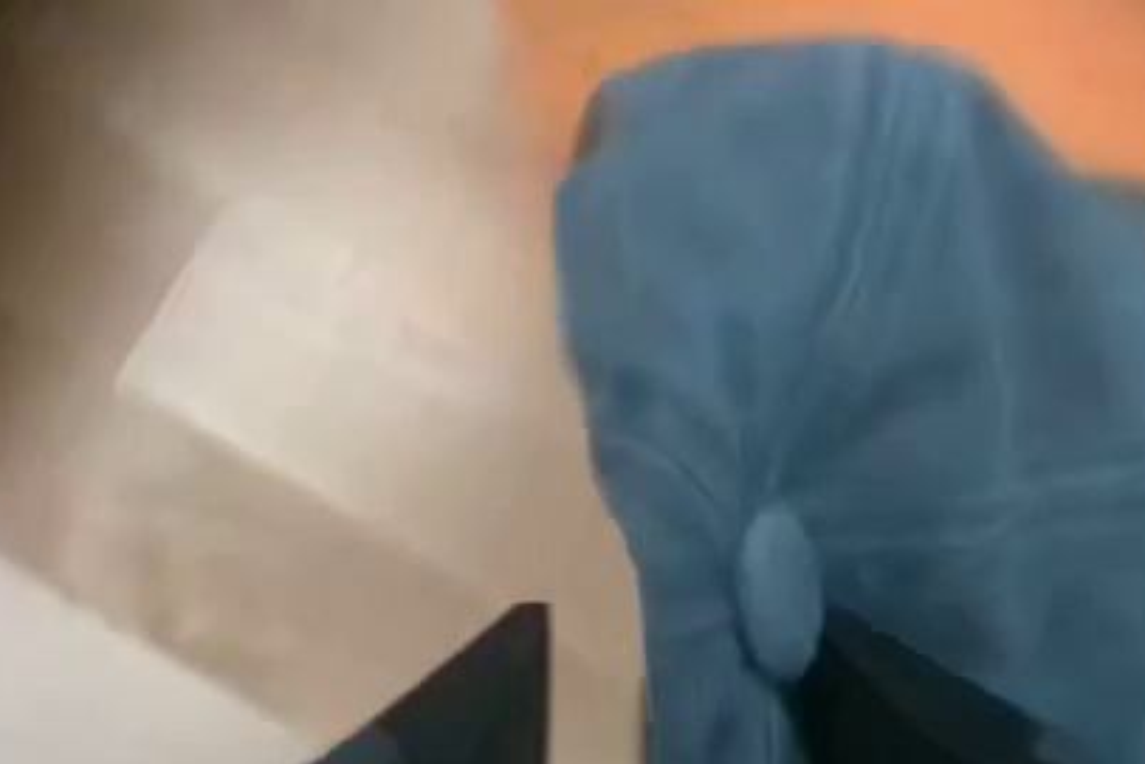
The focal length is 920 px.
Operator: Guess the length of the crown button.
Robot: approx. 2.2 cm
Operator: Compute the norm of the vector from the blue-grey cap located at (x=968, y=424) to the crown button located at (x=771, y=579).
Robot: approx. 4.7 cm
